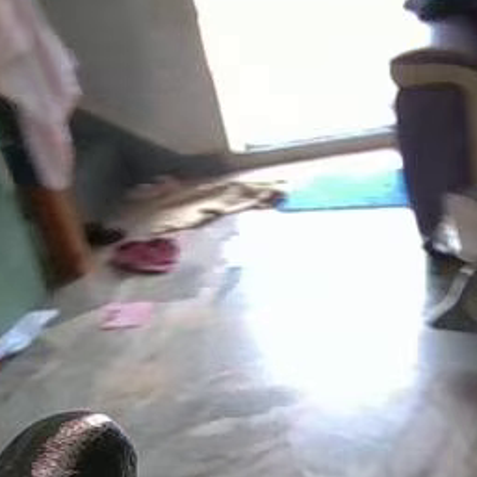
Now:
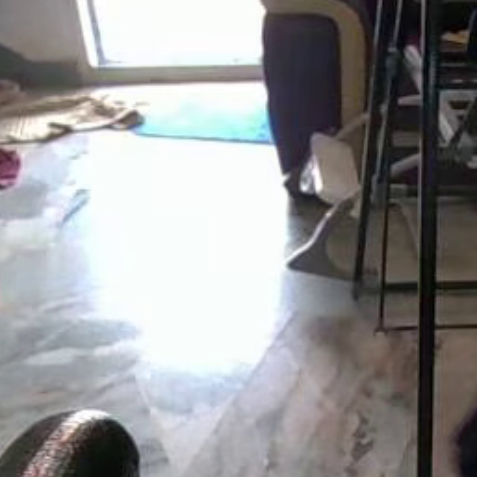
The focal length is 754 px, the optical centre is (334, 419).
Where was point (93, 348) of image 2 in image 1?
[250, 416]
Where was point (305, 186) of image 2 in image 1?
[442, 246]
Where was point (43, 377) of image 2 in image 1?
[205, 447]
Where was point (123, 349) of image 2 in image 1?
[276, 416]
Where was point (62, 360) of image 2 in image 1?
[221, 430]
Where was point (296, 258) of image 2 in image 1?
[437, 318]
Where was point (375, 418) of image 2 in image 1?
out of view
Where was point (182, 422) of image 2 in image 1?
out of view
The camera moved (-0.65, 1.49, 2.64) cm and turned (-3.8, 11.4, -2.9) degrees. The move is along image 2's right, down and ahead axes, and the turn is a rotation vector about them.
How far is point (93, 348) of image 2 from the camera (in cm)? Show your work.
Match in image 1: (250, 416)
Lens distortion: small
With the camera's turn undone = (250, 416) rotated by (3.8, -11.4, 2.9) degrees = (94, 356)
Parallax in y = 356 - 348 = 8 px, too small to triangulate
Depth: about 139.2 cm
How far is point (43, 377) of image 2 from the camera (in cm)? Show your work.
Match in image 1: (205, 447)
Lens distortion: small
With the camera's turn undone = (205, 447) rotated by (3.8, -11.4, 2.9) degrees = (43, 386)
Parallax in y = 386 - 377 = 9 px, too small to triangulate
Depth: about 132.2 cm
